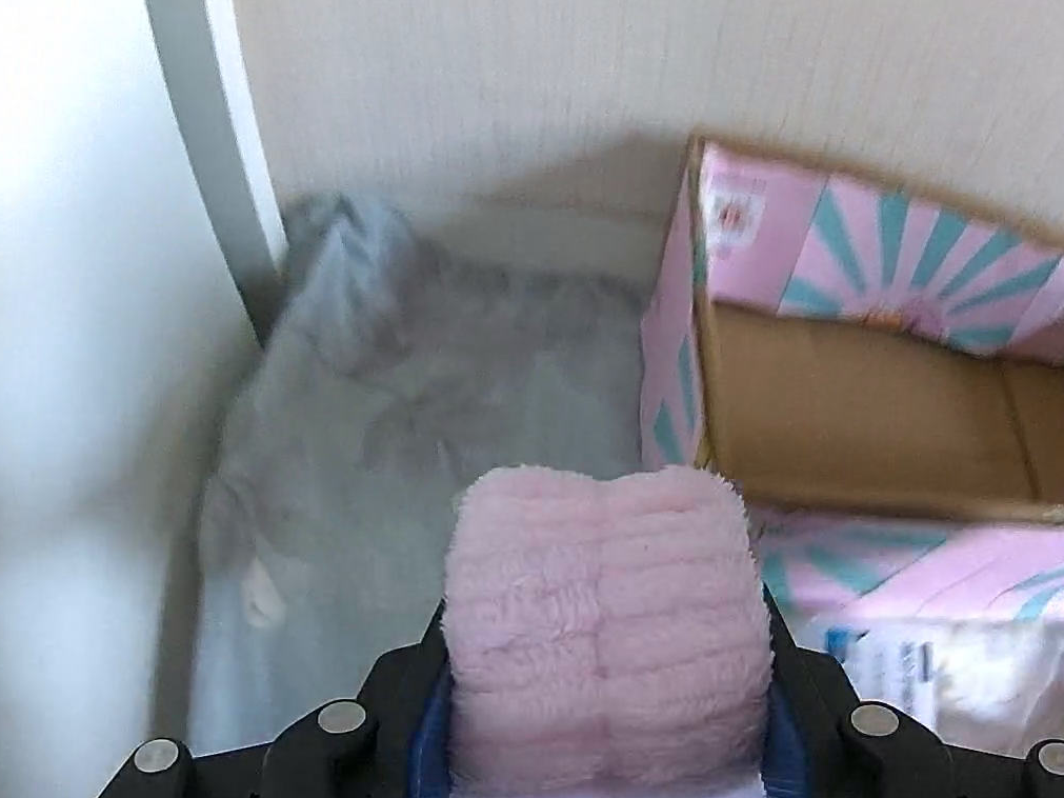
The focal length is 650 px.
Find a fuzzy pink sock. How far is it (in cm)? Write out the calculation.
Position in the image: (606, 617)
Opposite edges: (453, 669), (770, 667)
Apparent size = sqrt((770 - 453)**2 + (669 - 667)**2) = 317 px
Actual size ~ 4.9 cm
Distance from the camera = focal length * actual size / apparent size = 650 * 4.9 / 317 = 10.0 cm
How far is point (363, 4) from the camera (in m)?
0.225
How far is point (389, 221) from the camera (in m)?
0.320
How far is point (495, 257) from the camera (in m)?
0.340
